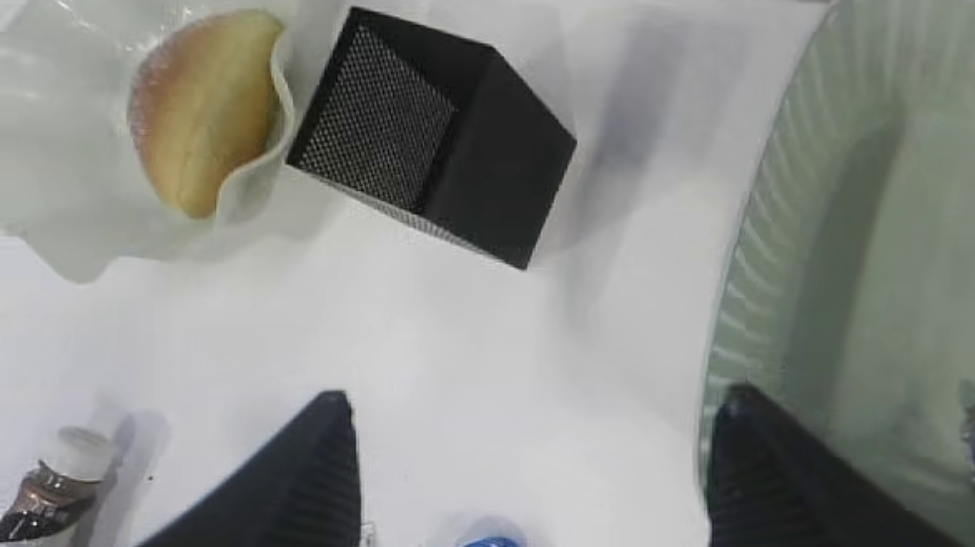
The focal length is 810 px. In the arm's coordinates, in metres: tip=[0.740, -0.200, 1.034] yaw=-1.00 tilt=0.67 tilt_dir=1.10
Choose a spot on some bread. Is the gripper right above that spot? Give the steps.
Bread: at (202, 113)
Spot straight below the gripper: (701, 377)
Error right in the image ≈ -0.259 m
Error up in the image ≈ 0.133 m
Image right, in the arm's axes = (cos(yaw), sin(yaw)) = (cos(-1.00), sin(-1.00)) = (0.540, -0.841)
Image up, in the arm's axes = (-sin(yaw), cos(yaw)) = (0.841, 0.540)
Move = error right · image right + error up · image up = -0.259 · (0.540, -0.841) + 0.133 · (0.841, 0.540) = (-0.028, 0.290) m
Target = tip + move = (0.740, -0.200) + (-0.028, 0.290) = (0.712, 0.090) m
Length of the move = √((-0.028)² + 0.290²) = 0.291 m
Lined up (within 0.02 m)? 0.291 ≥ 0.02, so no
